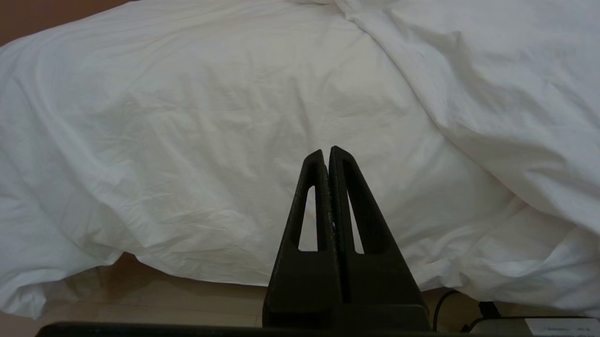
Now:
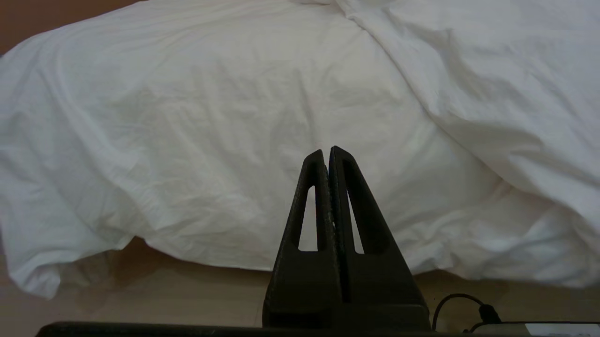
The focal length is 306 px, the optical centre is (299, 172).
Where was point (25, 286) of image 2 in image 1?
[7, 308]
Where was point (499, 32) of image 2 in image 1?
[513, 36]
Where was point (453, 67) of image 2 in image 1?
[462, 74]
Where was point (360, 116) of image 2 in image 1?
[361, 127]
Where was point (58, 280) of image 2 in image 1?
[43, 299]
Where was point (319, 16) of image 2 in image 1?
[317, 18]
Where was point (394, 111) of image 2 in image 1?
[399, 121]
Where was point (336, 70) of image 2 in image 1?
[335, 77]
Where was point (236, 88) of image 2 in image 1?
[227, 97]
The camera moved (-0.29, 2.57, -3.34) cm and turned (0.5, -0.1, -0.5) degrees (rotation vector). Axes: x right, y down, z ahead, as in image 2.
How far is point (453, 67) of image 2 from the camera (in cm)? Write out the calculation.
In image 1: (462, 74)
Lens distortion: small
With the camera's turn undone = (462, 74) rotated by (-0.5, 0.1, 0.5) degrees = (463, 78)
Disparity in y = 78 - 67 = 11 px
Pixels from centre = 78 - 172 = -94 px
Depth = (focal length * move down - pixels from centre * move ahead) / disparity = (306 * 2.57 - (-94) * (-3.34)) / 11 = (786.42 - 313.96) / 11 = 472.46 / 11 = 43.0 cm
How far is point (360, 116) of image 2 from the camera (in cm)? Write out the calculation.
In image 1: (361, 127)
Lens distortion: small
With the camera's turn undone = (361, 127) rotated by (-0.5, 0.1, 0.5) degrees = (362, 130)
Disparity in y = 130 - 116 = 14 px
Pixels from centre = 130 - 172 = -42 px
Depth = (focal length * move down - pixels from centre * move ahead) / disparity = (306 * 2.57 - (-42) * (-3.34)) / 14 = (786.42 - 140.28) / 14 = 646.14 / 14 = 46.2 cm
